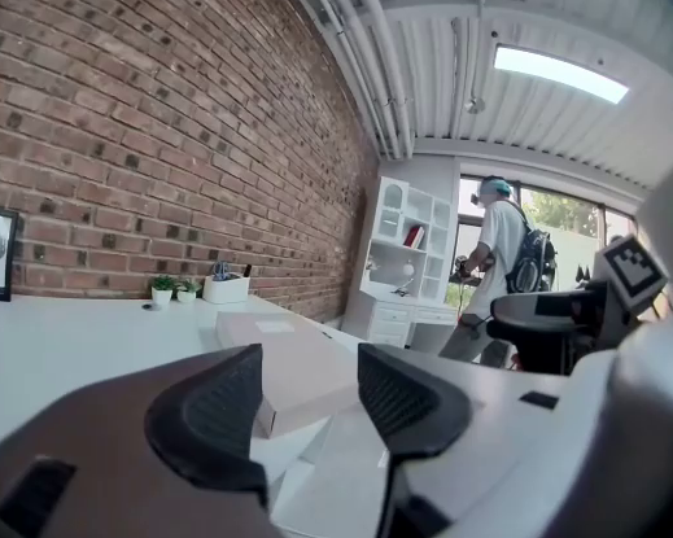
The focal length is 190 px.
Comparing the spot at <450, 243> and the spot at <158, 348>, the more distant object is the spot at <450, 243>.
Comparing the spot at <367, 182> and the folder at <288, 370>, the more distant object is the spot at <367, 182>.
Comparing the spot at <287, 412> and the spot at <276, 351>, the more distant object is the spot at <276, 351>.
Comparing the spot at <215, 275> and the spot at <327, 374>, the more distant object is the spot at <215, 275>.
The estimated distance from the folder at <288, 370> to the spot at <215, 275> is 578 millimeters.
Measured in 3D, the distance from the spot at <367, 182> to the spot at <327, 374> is 2414 millimeters.
